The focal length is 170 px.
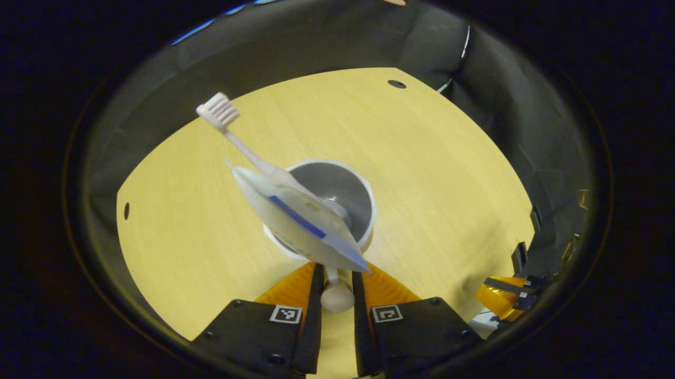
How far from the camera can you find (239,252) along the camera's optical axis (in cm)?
20.9

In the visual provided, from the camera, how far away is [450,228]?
0.785 ft

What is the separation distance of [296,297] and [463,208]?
322mm

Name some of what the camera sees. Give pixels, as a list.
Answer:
- cup (355, 195)

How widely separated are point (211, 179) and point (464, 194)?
1.627 ft

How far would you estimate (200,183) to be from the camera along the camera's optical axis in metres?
0.246

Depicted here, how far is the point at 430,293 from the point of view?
0.189 meters

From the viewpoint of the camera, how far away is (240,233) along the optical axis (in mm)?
221

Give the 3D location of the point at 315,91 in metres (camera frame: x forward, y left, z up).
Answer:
(0.363, 0.059, 0.296)

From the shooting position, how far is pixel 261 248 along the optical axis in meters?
0.214

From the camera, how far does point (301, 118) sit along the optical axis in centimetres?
32.2

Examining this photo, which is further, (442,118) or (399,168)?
(442,118)

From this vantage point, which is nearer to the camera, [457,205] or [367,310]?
[367,310]

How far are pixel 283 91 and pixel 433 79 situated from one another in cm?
65.8

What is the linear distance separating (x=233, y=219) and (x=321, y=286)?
200 mm

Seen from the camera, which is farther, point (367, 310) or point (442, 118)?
point (442, 118)

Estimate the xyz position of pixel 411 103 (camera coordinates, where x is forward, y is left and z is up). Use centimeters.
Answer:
(37.4, -20.5, 27.9)

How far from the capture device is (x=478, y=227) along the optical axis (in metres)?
0.235
